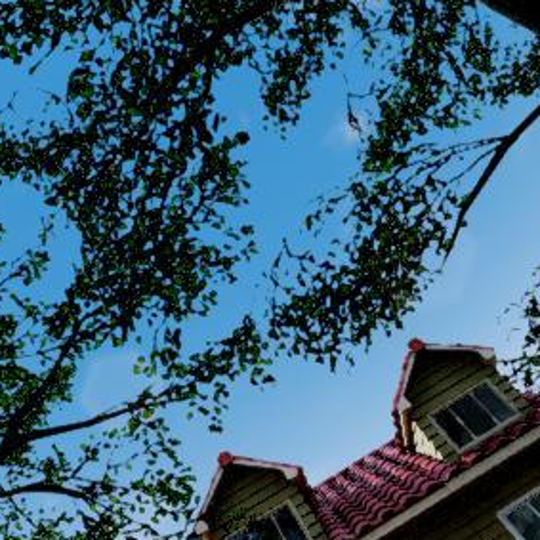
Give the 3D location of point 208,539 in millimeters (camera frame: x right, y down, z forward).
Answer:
(-1306, 5734, 12365)

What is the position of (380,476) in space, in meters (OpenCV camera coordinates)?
(2.56, 4.84, 13.85)

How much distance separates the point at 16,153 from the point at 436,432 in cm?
1103

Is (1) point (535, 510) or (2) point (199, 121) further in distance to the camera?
(1) point (535, 510)

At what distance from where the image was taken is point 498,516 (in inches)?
442

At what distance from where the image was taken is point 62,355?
10.2 meters

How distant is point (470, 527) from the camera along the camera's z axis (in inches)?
442

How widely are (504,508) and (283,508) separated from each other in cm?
432

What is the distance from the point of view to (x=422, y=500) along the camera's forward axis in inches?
445

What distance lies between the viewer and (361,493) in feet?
43.5

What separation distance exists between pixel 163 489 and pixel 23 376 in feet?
15.7

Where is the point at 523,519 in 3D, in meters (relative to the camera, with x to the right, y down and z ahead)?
(4.73, 4.71, 11.14)

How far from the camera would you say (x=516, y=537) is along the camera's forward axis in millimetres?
10914

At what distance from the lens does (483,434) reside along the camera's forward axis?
40.8ft

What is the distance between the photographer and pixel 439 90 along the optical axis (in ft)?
43.2

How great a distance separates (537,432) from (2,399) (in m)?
11.4

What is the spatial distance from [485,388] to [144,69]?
367 inches

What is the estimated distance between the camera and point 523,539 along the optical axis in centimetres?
1089

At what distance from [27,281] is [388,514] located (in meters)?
9.18
